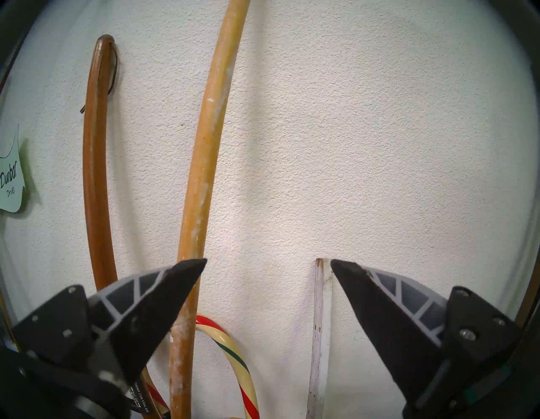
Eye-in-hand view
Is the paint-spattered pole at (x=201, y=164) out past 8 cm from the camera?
Yes
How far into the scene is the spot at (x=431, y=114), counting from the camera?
About 26.8 cm
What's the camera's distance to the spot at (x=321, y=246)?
About 30.6 cm
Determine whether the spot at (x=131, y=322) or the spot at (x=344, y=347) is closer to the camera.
The spot at (x=131, y=322)
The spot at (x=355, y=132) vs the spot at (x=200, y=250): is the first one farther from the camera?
Yes
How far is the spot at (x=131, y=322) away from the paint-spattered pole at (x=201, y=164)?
About 14.7 cm
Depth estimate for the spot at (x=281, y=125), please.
About 27.3 cm
